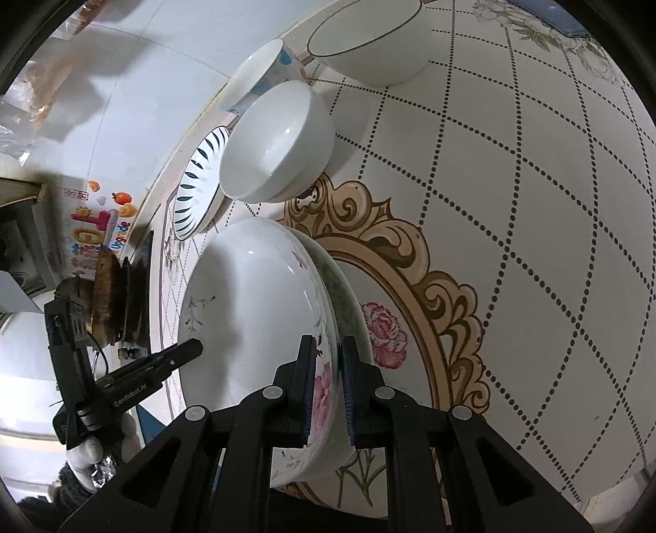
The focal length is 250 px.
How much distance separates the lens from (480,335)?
0.394 feet

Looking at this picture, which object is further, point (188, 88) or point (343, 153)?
point (188, 88)

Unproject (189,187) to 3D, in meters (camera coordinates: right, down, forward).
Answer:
(-0.236, -0.155, 0.377)

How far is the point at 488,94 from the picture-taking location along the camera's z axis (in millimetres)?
120

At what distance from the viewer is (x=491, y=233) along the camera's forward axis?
0.400 ft

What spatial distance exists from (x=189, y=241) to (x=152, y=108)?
0.883 ft

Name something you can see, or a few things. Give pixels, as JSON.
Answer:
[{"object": "dark-rimmed bowl", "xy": [368, 41]}]

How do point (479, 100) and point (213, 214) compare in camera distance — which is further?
point (213, 214)

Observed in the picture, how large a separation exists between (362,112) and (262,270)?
0.522ft

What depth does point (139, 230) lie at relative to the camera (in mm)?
643

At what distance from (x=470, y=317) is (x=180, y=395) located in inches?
17.20

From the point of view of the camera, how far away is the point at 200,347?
0.688 feet

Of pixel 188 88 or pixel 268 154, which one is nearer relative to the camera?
pixel 268 154

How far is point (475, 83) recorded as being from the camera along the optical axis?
12.5cm

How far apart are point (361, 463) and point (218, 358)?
0.149m

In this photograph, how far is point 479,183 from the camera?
0.127 m

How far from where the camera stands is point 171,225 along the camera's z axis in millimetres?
453

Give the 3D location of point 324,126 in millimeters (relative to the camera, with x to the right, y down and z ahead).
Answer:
(-1, -106, 158)
